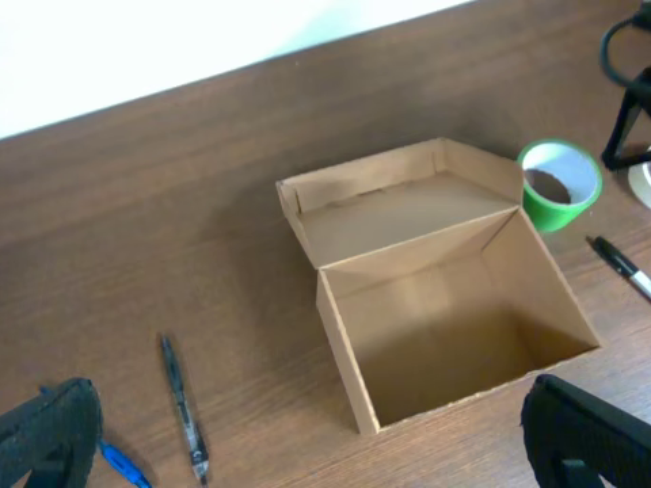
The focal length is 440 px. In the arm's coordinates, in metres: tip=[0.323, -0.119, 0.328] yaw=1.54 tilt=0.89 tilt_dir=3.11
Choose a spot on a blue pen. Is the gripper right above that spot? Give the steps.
Blue pen: at (122, 465)
Where the gripper would land: (317, 437)
Gap right in the image ≈ -0.172 m
Gap up in the image ≈ -0.026 m
Image right, in the arm's axes = (cos(yaw), sin(yaw)) = (cos(1.54), sin(1.54)) = (0.031, 1.000)
Image up, in the arm's axes = (-sin(yaw), cos(yaw)) = (-1.000, 0.031)
Move = gap right * image right + gap up * image up = -0.172 * (0.031, 1.000) + (-0.026) * (-1.000, 0.031) = (0.021, -0.173) m
Goal = tip + move = (0.323, -0.119) + (0.021, -0.173) = (0.344, -0.292) m
Distance to move = sqrt(0.021^2 + (-0.173)^2) = 0.174 m
Lined up (within 0.02 m)? 0.174 >= 0.02, so no
